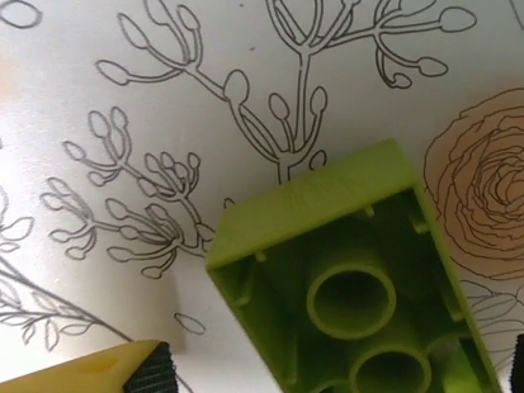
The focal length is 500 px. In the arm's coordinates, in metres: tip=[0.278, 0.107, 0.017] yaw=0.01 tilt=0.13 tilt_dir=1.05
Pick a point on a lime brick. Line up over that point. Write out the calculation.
Lime brick: at (359, 312)
Going straight down, the gripper lands at: (343, 360)
Offset right in the image: about 0.001 m
Offset up in the image: about 0.018 m
Image right, in the arm's axes = (cos(yaw), sin(yaw)) = (cos(0.01), sin(0.01)) = (1.000, 0.010)
Image up, in the arm's axes = (-sin(yaw), cos(yaw)) = (-0.010, 1.000)
Move = offset right * image right + offset up * image up = 0.001 * (1.000, 0.010) + 0.018 * (-0.010, 1.000) = (0.001, 0.018) m
New position = tip + move = (0.278, 0.107) + (0.001, 0.018) = (0.279, 0.125) m
Distance to move = sqrt(0.001^2 + 0.018^2) = 0.018 m
Lined up before moving (within 0.02 m)? 0.018 < 0.02, so yes
